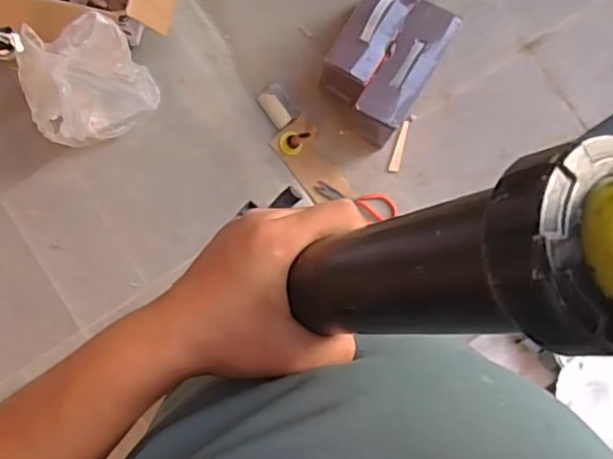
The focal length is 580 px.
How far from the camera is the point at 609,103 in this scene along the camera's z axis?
4.928 feet

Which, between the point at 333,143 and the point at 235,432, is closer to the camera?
the point at 235,432

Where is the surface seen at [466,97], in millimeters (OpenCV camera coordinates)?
(346, -301, 1496)

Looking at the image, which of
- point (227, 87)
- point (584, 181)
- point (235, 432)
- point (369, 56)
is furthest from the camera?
point (227, 87)

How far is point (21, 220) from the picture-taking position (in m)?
1.37

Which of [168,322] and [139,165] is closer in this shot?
[168,322]

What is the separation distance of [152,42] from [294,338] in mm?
1230

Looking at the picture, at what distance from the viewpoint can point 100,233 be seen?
1384mm

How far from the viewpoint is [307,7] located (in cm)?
146.8

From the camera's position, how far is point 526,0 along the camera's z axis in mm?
1496

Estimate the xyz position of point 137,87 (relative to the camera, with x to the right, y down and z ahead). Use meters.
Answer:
(-0.395, -0.329, 1.309)

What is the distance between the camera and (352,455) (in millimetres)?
234

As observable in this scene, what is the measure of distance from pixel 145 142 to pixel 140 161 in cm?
4.6

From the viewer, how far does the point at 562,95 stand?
1493mm

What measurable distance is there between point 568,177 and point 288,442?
5.87 inches

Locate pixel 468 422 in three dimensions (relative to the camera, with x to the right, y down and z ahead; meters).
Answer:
(0.067, 0.085, 0.271)

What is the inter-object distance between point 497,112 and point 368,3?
424mm

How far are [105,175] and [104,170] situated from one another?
1.2 cm

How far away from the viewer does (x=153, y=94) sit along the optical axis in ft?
4.48

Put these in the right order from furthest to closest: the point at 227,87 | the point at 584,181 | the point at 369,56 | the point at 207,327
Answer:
the point at 227,87 → the point at 369,56 → the point at 207,327 → the point at 584,181

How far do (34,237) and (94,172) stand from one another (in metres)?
0.23

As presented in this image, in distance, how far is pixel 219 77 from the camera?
1414 millimetres

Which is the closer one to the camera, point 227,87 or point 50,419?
point 50,419
